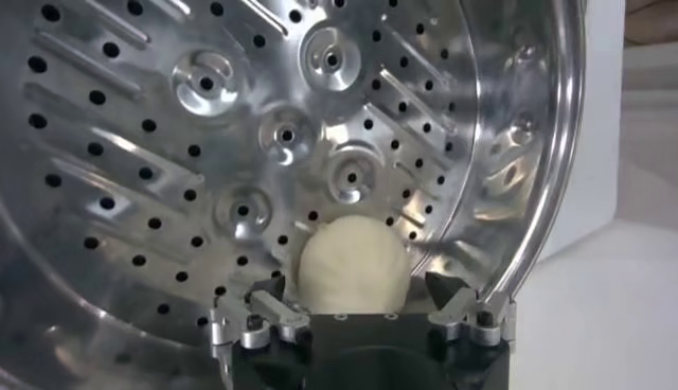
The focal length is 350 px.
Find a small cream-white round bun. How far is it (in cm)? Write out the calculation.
Position in the image: (354, 266)
Edge pixels: (300, 264), (409, 264)
Size in the image = 409 - 300 = 109 px
Real size ≈ 7.5 cm
Distance from the camera = focal length * real size / size in the image = 350 * 7.5 / 109 = 24.1 cm
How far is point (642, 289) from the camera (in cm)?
49.0
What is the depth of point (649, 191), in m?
0.71
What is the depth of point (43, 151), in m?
0.16
